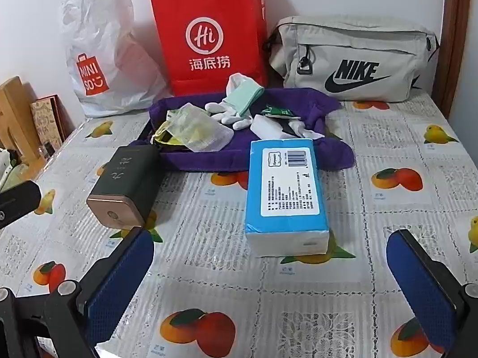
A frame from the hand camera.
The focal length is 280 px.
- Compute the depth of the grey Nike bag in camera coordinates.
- 20.8 inches
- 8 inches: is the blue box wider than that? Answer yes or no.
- no
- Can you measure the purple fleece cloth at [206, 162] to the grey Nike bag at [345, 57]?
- 13.7 inches
